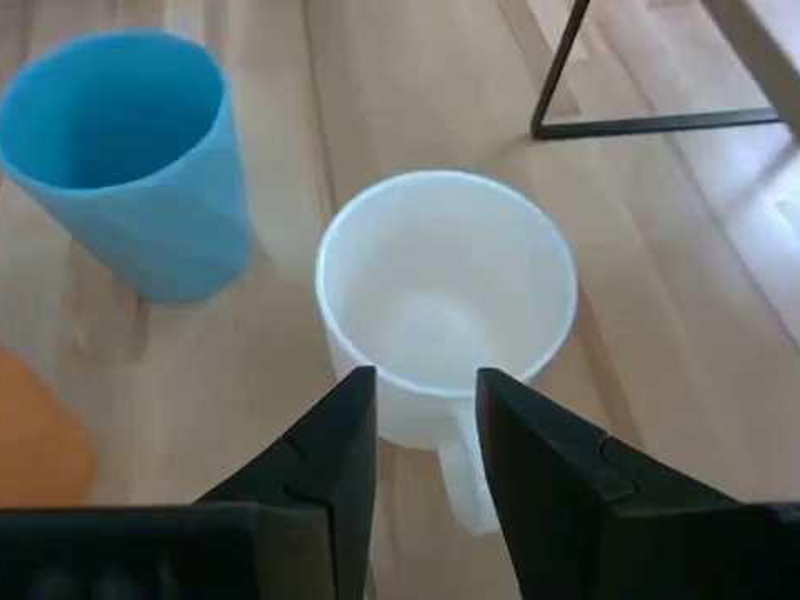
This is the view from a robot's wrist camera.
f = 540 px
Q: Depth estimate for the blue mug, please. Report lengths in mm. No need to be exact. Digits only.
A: 258
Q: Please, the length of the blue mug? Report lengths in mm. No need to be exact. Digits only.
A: 113
